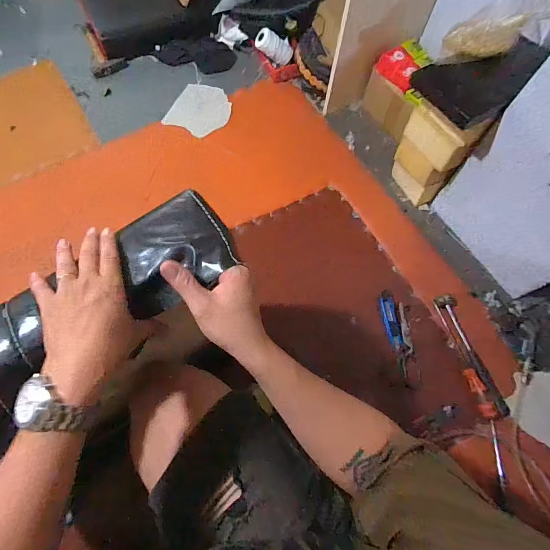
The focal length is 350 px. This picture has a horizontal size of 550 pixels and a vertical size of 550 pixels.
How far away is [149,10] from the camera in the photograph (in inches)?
57.90

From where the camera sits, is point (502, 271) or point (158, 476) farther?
point (502, 271)

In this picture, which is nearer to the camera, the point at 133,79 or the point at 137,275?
the point at 137,275

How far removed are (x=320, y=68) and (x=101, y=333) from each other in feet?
3.536

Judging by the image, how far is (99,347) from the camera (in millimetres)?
322

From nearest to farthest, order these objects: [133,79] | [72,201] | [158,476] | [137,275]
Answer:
[137,275]
[158,476]
[72,201]
[133,79]

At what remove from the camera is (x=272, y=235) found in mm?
1015

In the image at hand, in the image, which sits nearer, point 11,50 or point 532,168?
point 532,168

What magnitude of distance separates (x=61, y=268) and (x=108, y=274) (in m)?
0.057

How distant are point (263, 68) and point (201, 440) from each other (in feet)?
3.818

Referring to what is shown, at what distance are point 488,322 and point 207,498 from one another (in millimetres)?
763

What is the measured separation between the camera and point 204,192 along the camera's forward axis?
42.97 inches

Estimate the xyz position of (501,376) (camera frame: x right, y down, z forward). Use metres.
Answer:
(0.518, 0.233, 0.879)

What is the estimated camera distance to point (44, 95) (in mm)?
1108

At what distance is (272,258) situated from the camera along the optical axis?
1.030 m

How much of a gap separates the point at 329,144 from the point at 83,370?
99.0 cm

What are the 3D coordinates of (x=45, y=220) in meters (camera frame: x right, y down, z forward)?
(-0.689, -0.165, 0.974)

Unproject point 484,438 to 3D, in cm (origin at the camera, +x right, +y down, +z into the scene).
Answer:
(42.5, 33.4, 78.5)

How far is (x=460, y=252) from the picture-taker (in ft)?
3.094

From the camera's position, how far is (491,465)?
0.753 meters

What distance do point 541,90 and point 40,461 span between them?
0.897 m

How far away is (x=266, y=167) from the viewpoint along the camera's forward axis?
1.109m

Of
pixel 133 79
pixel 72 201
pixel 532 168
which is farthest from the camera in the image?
pixel 133 79
